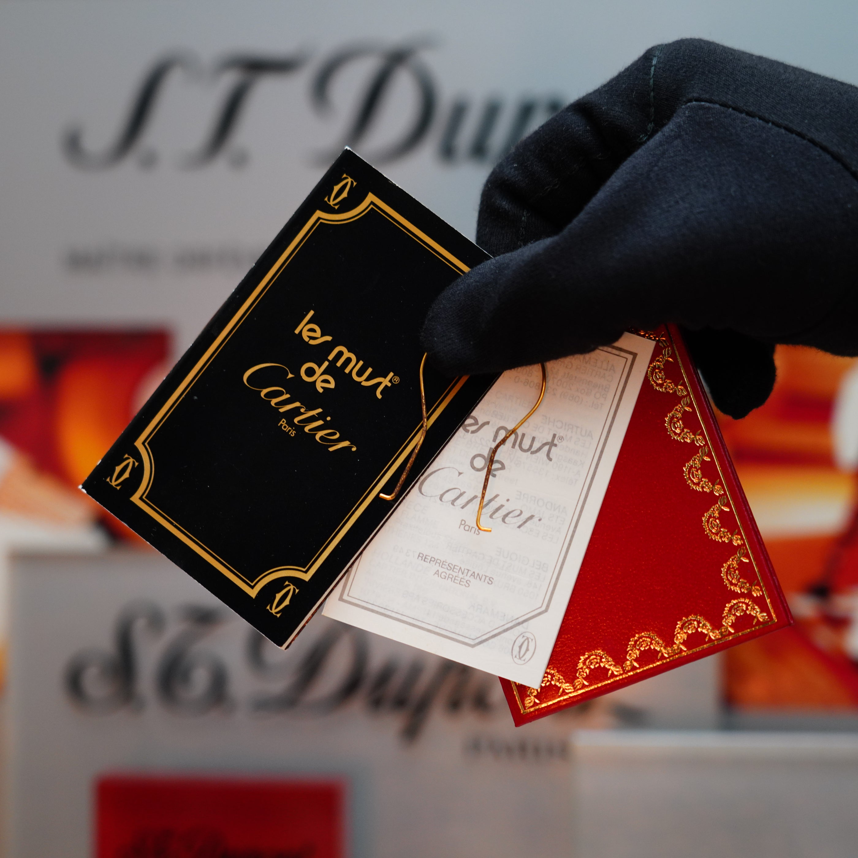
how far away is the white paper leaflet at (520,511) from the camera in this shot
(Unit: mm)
188 mm
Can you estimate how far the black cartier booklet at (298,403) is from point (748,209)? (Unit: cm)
9.8 cm
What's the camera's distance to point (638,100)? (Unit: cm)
20.0 cm
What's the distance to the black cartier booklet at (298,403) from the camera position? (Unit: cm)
18.5 cm
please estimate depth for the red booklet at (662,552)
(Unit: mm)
192 mm
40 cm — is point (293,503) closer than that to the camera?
yes
